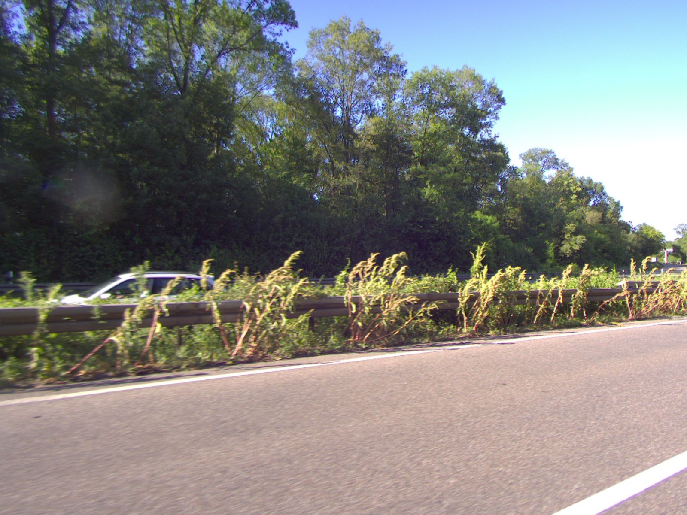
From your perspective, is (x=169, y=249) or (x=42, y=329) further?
(x=169, y=249)

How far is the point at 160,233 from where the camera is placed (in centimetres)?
2545

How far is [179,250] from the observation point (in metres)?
25.7

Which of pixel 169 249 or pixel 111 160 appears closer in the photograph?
pixel 111 160

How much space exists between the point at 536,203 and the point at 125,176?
6800 cm

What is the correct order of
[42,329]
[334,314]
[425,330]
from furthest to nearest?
[334,314], [425,330], [42,329]

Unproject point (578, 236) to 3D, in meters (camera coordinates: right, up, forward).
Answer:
(32.88, 2.77, 57.15)

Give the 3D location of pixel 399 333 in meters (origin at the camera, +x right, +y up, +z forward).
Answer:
(0.95, -1.22, 7.01)

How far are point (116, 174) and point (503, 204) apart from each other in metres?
66.6

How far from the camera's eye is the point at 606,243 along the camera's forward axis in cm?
7519

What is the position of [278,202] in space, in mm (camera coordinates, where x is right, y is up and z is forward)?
(-4620, 3768, 30650)

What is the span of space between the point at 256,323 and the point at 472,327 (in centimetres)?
402

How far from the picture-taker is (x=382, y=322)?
7.16 meters

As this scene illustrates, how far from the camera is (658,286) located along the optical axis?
10.8 metres

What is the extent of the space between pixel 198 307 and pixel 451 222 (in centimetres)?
3469

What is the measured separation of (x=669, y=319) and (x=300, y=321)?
26.6ft

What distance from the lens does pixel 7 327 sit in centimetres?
496

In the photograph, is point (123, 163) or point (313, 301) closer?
point (313, 301)

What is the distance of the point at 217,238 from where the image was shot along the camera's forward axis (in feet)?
90.0

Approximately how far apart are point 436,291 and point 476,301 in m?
0.75

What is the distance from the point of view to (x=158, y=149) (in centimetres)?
2557

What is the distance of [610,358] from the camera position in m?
5.56

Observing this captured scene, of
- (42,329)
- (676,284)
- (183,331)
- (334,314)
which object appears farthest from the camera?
(676,284)
